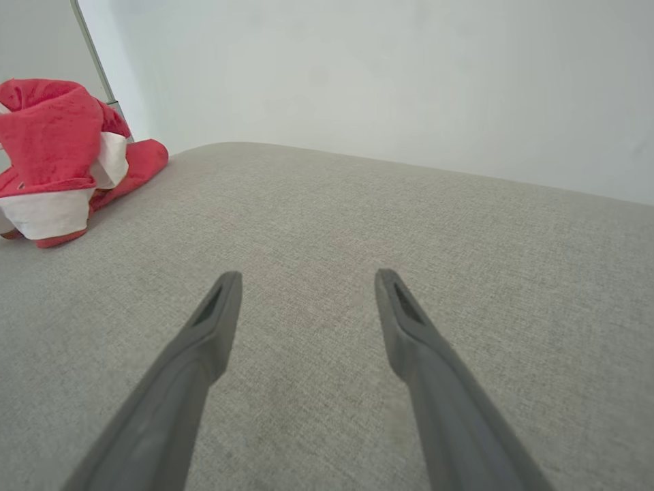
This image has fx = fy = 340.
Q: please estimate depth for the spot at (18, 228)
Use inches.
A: The depth is 11.0 in.
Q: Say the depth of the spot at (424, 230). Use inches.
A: Depth: 8.8 in.
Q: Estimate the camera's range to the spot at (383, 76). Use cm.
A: Close to 53.8 cm.
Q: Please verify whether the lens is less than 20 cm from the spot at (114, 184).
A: no
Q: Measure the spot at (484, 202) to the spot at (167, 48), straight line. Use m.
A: I get 0.882 m.
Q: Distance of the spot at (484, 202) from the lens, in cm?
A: That's 25.9 cm.
